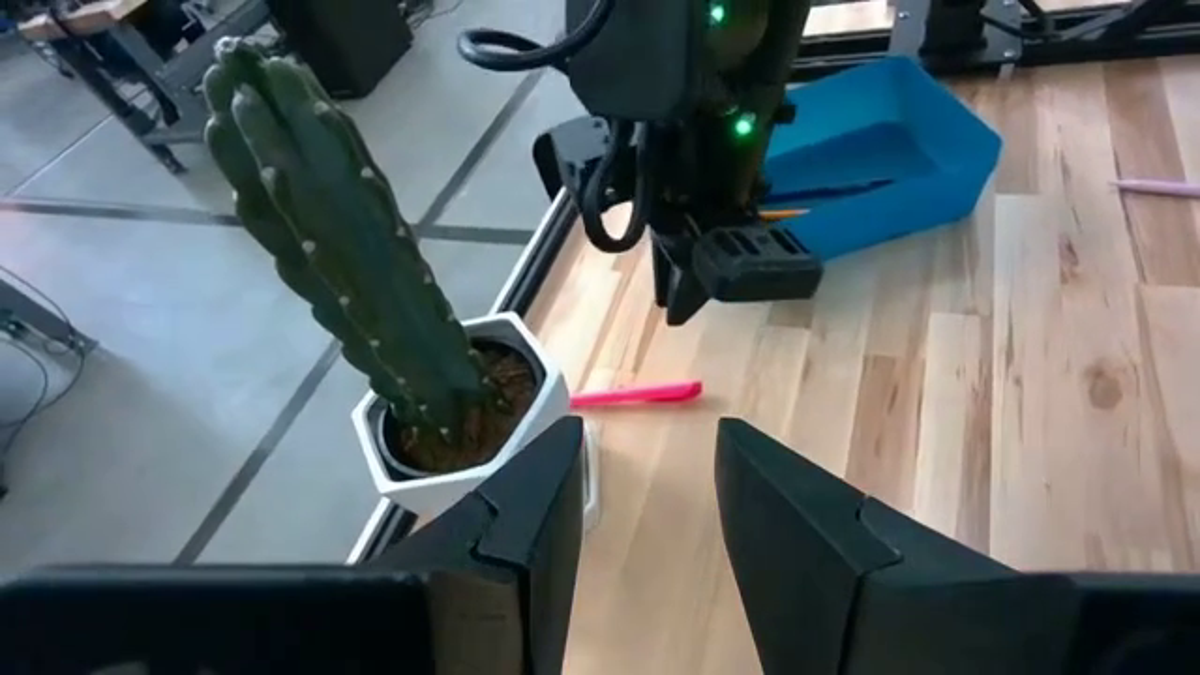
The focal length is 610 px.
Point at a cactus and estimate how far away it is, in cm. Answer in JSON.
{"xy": [314, 199], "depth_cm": 24.7}
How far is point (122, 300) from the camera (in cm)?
270.1
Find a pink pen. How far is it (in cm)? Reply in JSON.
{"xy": [677, 392], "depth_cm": 49.9}
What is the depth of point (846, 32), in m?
0.744
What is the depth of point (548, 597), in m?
0.069
